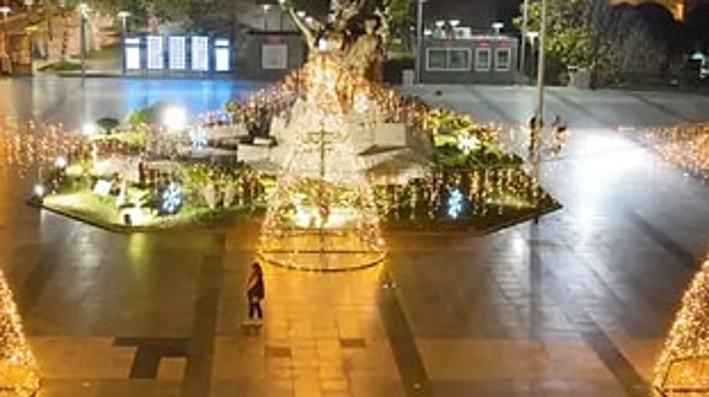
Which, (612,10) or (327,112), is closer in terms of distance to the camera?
(327,112)

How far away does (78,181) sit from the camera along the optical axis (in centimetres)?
2583

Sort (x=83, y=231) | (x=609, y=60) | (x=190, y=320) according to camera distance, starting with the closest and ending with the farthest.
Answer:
(x=190, y=320) → (x=83, y=231) → (x=609, y=60)

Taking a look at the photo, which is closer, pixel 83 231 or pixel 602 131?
pixel 83 231

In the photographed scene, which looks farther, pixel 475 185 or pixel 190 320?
pixel 475 185

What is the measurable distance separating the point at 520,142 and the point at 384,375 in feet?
61.6

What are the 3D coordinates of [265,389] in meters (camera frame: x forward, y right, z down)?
(14.84, -1.18, 2.51)

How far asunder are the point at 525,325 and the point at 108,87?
98.0 feet

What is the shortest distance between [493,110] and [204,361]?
25114mm

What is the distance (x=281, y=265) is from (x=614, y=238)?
711cm

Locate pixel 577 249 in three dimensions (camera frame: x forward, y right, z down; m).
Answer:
(21.89, 4.35, 1.00)

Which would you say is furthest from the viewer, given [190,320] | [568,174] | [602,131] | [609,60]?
[609,60]

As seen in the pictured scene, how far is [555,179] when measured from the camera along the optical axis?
28254 millimetres

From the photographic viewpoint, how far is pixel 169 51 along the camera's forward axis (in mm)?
48394

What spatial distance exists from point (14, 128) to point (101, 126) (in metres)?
3.80

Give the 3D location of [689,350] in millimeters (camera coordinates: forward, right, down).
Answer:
(16026, 4769, 2157)

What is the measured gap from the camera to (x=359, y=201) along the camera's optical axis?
23.0 meters

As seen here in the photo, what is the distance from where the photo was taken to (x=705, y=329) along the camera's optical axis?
1625 centimetres

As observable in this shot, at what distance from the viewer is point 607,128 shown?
118 feet

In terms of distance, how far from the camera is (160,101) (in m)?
39.8

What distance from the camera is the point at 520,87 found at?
45192mm

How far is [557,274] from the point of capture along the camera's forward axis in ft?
66.3

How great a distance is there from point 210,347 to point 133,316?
1.88 metres
